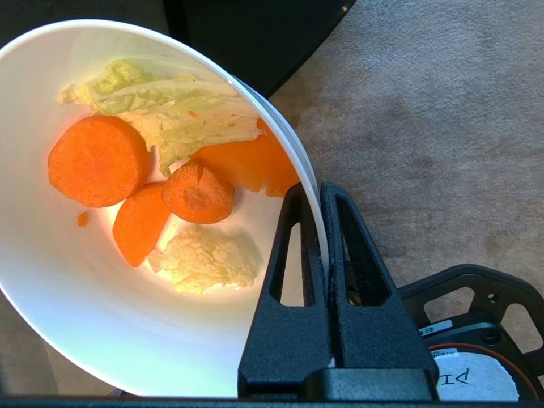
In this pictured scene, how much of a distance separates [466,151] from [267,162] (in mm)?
686

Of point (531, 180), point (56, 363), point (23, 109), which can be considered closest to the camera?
point (23, 109)

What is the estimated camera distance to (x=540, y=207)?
687mm

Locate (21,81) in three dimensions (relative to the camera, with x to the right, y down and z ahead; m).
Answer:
(-0.076, -0.037, 0.113)

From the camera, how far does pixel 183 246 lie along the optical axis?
145 millimetres

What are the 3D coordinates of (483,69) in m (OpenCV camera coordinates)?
(0.392, -0.250, 0.652)

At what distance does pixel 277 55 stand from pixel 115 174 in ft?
0.68

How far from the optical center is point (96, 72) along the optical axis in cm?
12.0

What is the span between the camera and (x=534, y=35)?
62.1cm

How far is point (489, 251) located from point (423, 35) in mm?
451

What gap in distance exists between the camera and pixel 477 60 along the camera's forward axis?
0.65 m

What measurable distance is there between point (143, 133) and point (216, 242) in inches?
1.95

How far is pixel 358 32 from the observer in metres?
0.67

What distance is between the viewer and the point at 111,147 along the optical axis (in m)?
0.13

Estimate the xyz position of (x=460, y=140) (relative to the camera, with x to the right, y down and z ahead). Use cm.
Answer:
(36.9, -12.3, 69.2)

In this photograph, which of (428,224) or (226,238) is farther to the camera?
(428,224)

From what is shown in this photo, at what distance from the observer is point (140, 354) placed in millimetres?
145

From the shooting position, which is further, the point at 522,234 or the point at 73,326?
the point at 522,234

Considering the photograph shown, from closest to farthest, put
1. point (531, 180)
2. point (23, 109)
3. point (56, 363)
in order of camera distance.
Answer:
1. point (23, 109)
2. point (531, 180)
3. point (56, 363)

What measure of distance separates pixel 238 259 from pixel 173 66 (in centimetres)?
7.7

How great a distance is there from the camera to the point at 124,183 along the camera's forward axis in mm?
130

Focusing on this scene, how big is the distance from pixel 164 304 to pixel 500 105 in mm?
731

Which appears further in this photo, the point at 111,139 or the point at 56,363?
the point at 56,363
